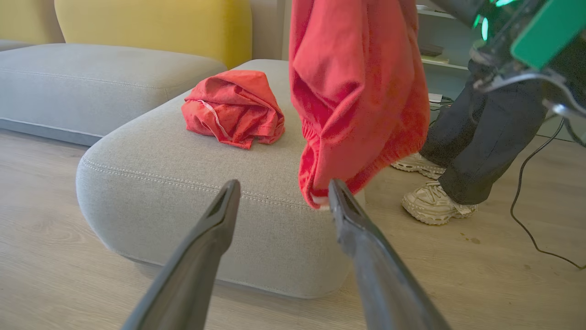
camera to the garment at (230, 110) distance pls 39.6 cm
Can you estimate how wide the garment at (230, 110) actually is? 17.3 cm
